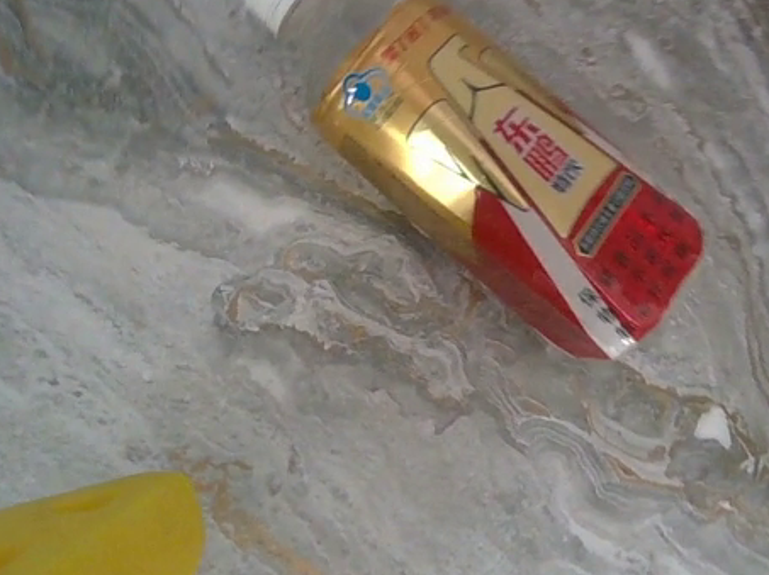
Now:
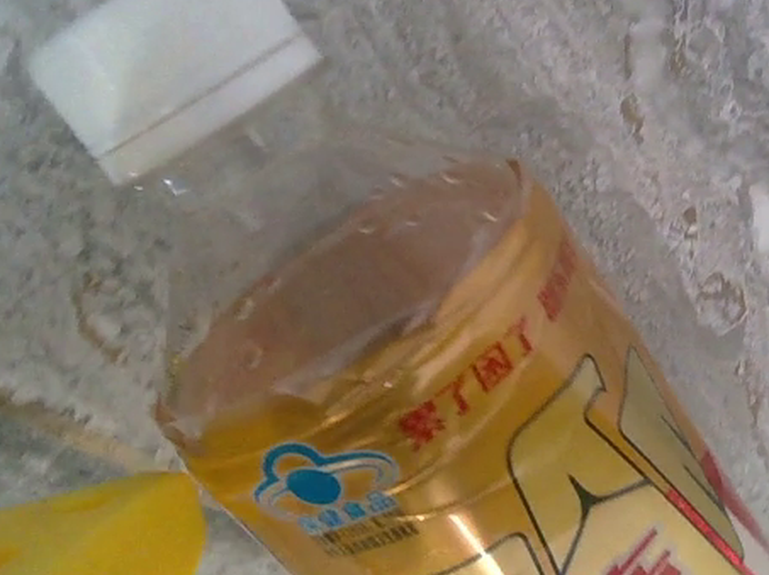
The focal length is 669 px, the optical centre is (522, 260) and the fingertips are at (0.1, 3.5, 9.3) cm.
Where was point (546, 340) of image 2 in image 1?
[433, 26]
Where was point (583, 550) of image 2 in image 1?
[478, 110]
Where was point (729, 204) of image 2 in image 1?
[612, 44]
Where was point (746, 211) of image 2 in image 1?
[626, 47]
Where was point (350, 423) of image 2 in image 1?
[363, 58]
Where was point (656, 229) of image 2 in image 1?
[566, 61]
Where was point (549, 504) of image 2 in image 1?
[454, 88]
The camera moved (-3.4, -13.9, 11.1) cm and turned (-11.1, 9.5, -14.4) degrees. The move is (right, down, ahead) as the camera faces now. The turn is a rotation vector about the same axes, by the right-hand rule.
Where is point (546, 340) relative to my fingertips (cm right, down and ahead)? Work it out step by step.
Match in image 1: (433, 26)
Lens distortion: small
Corrected for the turn = (433, 26) rotated by (11.1, -9.5, 14.4) degrees = (391, -174)
Disparity in y = -174 - 340 = -514 px
Pixels from centre = -174 - 260 = -434 px
Depth = (focal length * move down - pixels from centre * move ahead) / disparity = (669 * (-13.9) - (-434) * 11.1) / (-514) = (-9299.1 - (-4817.4)) / (-514) = -4481.7 / (-514) = 8.7 cm
Right of the camera = (x - centre x) * depth / focal length = (546 - 522) * 8.7 / 669 = 0.3 cm
Down from the camera = (y - centre y) * depth / focal length = (340 - 260) * 8.7 / 669 = 1.0 cm
Offset = (right, down, depth) - fingertips = (0.3, 1.0, 8.7) - (0.1, 3.5, 9.3) = (0.2, -2.5, -0.6) cm
Is that point where the fingertips would close? no
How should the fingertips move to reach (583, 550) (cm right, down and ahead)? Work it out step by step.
Match in image 1: (478, 110)
Lens distortion: small
Corrected for the turn = (478, 110) rotated by (11.1, -9.5, 14.4) degrees = (418, -60)
Disparity in y = -60 - 550 = -610 px
Pixels from centre = -60 - 260 = -320 px
Depth = (focal length * move down - pixels from centre * move ahead) / disparity = (669 * (-13.9) - (-320) * 11.1) / (-610) = (-9299.1 - (-3552)) / (-610) = -5747.1 / (-610) = 9.4 cm
Right of the camera = (x - centre x) * depth / focal length = (583 - 522) * 9.4 / 669 = 0.9 cm
Down from the camera = (y - centre y) * depth / focal length = (550 - 260) * 9.4 / 669 = 4.1 cm
Offset = (right, down, depth) - fingertips = (0.9, 4.1, 9.4) - (0.1, 3.5, 9.3) = (0.8, 0.6, 0.1) cm
Is that point where the fingertips would close? yes
